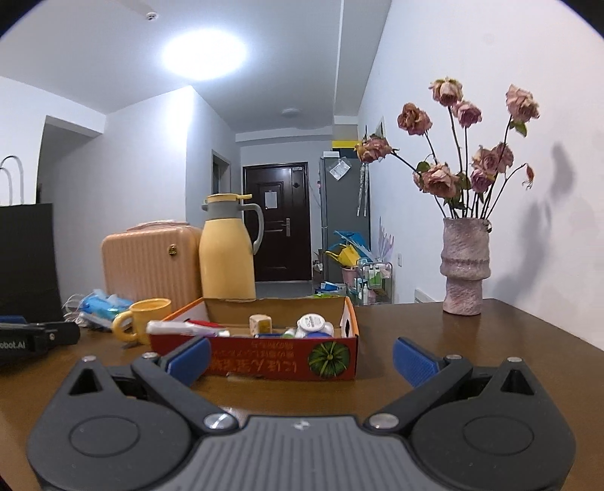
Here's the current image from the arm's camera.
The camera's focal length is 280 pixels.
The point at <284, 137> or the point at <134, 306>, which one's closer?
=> the point at <134, 306>
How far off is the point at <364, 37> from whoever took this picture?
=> Roughly 5.6 feet.
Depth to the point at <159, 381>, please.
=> About 0.2 feet.
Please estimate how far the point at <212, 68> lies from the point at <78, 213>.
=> ~8.3 feet
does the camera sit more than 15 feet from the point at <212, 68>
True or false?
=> false
